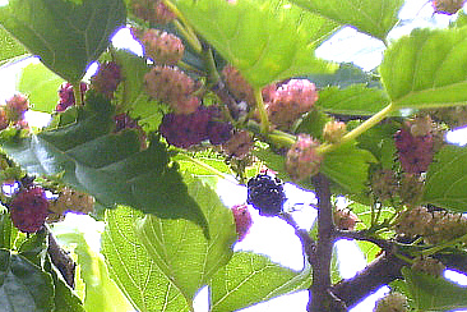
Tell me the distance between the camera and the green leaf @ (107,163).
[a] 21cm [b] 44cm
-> [b] 44cm
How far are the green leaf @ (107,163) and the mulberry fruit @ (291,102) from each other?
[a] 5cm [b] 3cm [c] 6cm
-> [c] 6cm
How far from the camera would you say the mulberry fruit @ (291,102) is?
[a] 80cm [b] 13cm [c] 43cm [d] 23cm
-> [c] 43cm
